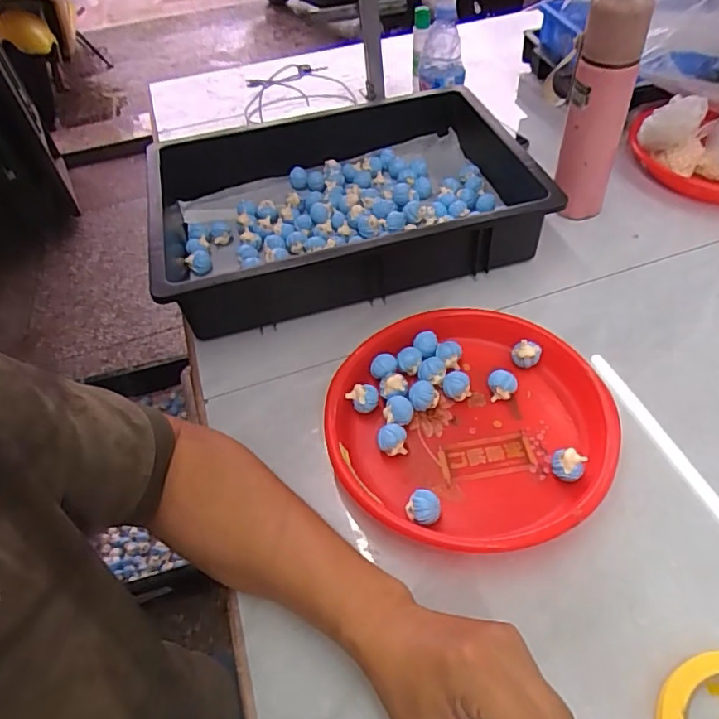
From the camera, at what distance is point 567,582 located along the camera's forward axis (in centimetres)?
41.8

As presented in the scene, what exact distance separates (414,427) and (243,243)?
333 mm

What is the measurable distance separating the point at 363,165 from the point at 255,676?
2.071 feet

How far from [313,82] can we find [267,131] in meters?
0.307

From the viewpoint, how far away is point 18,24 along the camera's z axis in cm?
218.0

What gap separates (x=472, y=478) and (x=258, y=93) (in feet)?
2.583

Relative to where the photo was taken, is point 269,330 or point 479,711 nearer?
point 479,711

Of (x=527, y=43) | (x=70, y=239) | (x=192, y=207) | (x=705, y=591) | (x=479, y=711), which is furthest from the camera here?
(x=70, y=239)

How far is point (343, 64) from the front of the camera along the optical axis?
992 mm

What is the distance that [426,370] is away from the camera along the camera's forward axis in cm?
53.4

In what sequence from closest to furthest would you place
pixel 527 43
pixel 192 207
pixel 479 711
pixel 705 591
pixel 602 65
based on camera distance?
pixel 479 711
pixel 705 591
pixel 602 65
pixel 192 207
pixel 527 43

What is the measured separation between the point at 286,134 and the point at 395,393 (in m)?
0.435

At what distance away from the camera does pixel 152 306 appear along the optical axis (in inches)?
66.91

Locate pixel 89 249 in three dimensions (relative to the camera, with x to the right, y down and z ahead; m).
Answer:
(-0.907, -0.371, 1.883)

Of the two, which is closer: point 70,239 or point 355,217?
point 355,217

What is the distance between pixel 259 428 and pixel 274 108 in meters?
0.660

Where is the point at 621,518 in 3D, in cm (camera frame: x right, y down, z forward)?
(21.7, 13.1, 44.3)

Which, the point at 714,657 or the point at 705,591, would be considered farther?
the point at 705,591

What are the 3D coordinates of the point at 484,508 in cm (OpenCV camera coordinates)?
(10.6, 12.5, 45.7)

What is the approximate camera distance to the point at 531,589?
418 mm

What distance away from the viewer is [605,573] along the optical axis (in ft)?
1.379

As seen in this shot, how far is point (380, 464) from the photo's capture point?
0.496 metres

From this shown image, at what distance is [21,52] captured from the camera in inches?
87.71
